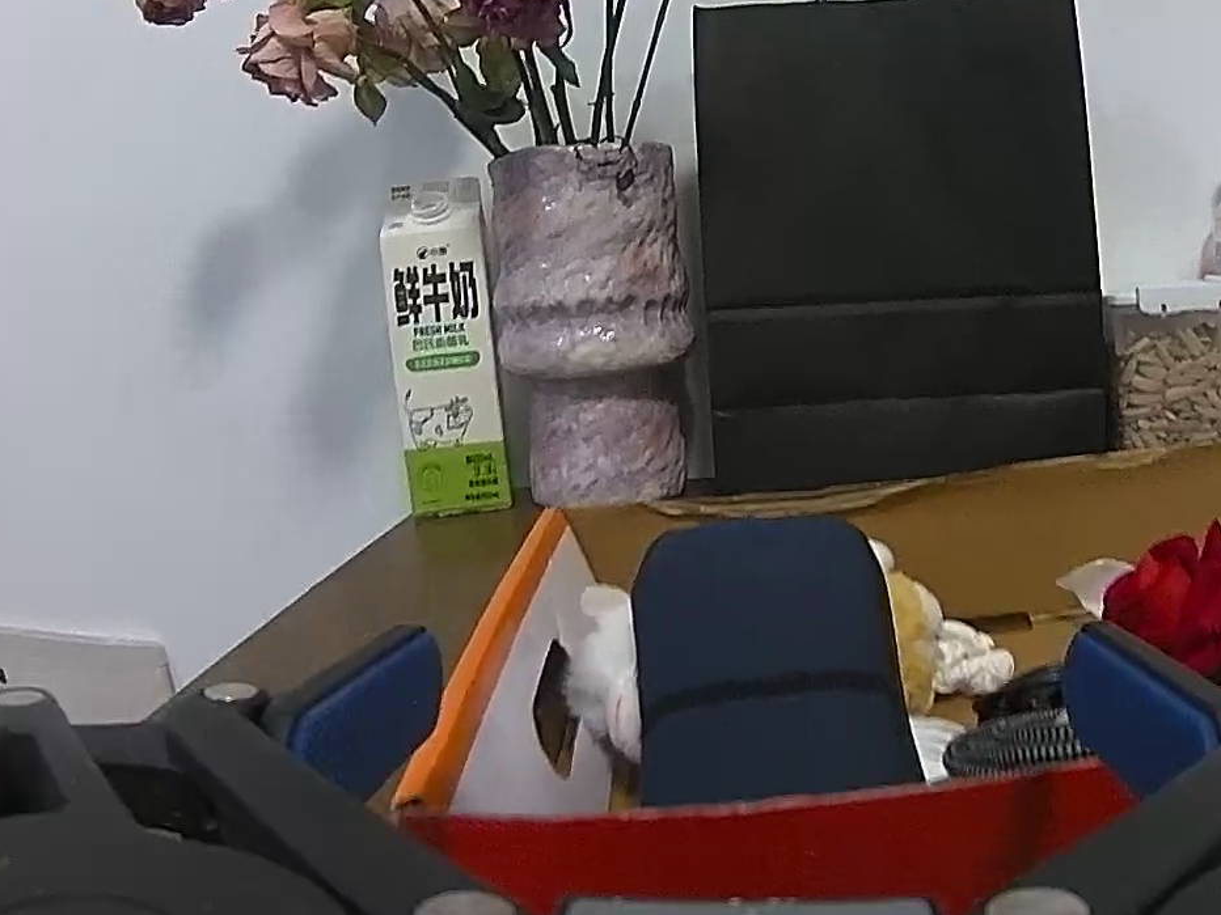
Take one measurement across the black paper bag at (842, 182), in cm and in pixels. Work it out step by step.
True size ≈ 25.0 cm
Edge pixels: (700, 193), (1091, 163)
Apparent size = √((1091 − 700)² + (193 − 163)²) = 392 px
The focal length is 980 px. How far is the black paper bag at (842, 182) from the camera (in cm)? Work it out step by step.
Distance from the camera = focal length × true size ÷ apparent size = 980 × 25.0 ÷ 392 = 62.5 cm
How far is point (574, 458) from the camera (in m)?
0.644
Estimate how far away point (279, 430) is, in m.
0.772
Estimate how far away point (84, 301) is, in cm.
76.7
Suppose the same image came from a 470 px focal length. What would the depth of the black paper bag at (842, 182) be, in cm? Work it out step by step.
Distance from the camera = focal length × true size ÷ apparent size = 470 × 25.0 ÷ 392 = 30.0 cm
